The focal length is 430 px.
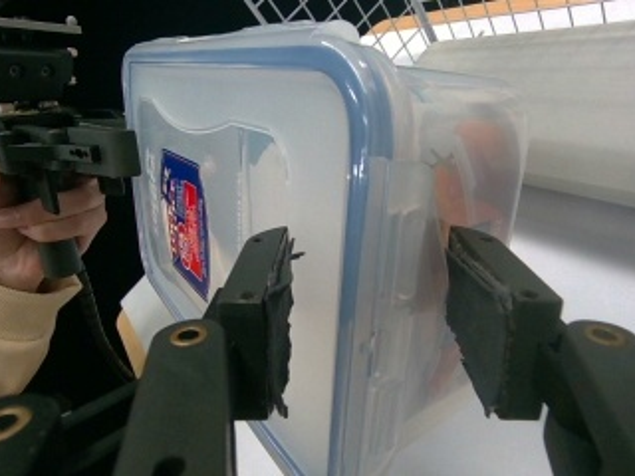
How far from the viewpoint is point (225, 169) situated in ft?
0.55

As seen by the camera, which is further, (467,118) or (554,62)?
(554,62)

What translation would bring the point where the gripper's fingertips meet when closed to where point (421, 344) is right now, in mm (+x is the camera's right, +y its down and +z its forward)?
(12, 19, -11)

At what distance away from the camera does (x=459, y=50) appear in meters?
0.42

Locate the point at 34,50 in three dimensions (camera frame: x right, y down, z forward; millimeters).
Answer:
(-168, -111, 260)

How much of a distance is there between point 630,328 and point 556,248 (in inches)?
2.45

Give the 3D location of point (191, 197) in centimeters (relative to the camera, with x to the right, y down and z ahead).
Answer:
(-5.8, -1.9, 20.0)

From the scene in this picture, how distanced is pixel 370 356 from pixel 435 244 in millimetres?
28

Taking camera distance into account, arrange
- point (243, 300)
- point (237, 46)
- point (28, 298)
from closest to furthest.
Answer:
point (243, 300) → point (237, 46) → point (28, 298)

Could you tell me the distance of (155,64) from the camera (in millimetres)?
202

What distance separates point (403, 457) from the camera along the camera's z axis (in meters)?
0.24

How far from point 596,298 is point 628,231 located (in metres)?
0.04

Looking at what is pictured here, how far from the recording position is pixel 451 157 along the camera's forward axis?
9.4cm

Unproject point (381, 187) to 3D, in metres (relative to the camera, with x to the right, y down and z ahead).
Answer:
(0.012, -0.009, 0.080)

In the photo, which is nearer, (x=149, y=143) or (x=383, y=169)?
(x=383, y=169)

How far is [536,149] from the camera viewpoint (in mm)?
294

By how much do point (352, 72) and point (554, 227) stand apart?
0.23 meters

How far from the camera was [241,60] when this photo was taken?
122mm

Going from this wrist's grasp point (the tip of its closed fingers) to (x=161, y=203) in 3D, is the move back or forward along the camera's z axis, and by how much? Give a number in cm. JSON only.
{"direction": "forward", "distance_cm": 12.2}

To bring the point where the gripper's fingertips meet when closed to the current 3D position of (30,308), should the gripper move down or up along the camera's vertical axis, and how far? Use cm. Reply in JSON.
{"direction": "down", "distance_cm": 4.7}

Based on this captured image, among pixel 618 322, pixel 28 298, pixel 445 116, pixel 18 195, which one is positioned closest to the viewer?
pixel 445 116

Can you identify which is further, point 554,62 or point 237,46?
point 554,62

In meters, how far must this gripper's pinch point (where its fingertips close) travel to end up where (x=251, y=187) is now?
0.05

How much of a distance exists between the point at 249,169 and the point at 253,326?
0.277ft

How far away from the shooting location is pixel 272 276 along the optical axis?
0.261 feet

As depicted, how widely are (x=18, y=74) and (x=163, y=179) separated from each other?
120 mm

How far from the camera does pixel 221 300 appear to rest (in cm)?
7.2
